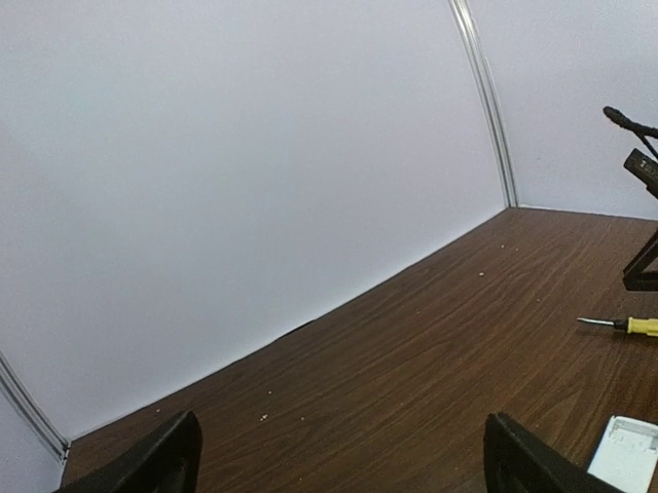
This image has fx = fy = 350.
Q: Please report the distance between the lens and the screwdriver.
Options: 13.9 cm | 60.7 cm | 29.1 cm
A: 29.1 cm
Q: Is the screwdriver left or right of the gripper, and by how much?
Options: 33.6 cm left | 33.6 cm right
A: 33.6 cm right
